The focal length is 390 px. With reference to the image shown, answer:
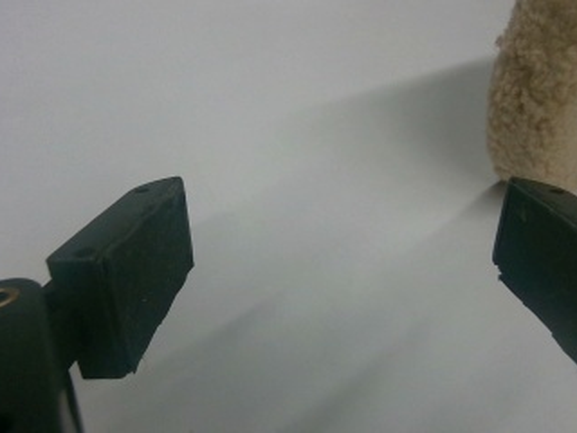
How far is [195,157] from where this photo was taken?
168mm

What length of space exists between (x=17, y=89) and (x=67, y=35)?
0.160 ft

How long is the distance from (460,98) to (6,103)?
0.23 m

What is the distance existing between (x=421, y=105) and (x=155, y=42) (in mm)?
151

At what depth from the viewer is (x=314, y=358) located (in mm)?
122

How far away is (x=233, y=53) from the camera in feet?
0.73

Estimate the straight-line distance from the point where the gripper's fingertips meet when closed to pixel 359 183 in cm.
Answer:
7.1

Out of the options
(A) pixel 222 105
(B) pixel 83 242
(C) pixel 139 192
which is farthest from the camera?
(A) pixel 222 105

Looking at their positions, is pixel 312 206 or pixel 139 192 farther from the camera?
pixel 312 206

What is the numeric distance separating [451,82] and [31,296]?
0.25 meters

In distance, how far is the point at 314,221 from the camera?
6.18 inches

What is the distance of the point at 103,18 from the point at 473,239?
22.5 cm

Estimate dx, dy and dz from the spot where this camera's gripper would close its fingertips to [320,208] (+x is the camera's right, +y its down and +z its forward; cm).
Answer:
(0.0, 0.1, 5.5)

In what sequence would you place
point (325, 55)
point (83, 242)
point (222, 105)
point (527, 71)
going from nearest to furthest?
point (83, 242), point (527, 71), point (222, 105), point (325, 55)

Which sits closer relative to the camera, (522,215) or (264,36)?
(522,215)

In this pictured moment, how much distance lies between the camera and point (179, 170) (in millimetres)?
162

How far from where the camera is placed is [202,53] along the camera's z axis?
21.8 centimetres

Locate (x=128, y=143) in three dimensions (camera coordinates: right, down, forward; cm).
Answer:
(-6.6, -3.0, 16.8)

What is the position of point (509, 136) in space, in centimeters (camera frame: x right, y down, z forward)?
(8.4, -3.0, 14.2)

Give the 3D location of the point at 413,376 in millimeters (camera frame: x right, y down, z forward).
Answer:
(40, 51, 122)

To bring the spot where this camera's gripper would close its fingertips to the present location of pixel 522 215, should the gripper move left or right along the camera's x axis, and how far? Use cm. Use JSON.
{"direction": "right", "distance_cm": 4.0}

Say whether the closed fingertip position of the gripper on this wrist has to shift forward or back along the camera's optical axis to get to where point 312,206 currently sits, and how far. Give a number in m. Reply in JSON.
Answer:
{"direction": "forward", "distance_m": 0.055}

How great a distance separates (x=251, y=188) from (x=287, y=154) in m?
0.03

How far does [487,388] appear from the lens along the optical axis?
0.403ft

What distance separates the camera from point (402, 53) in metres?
0.25

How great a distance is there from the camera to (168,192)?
0.304 ft

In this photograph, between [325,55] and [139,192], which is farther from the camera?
[325,55]
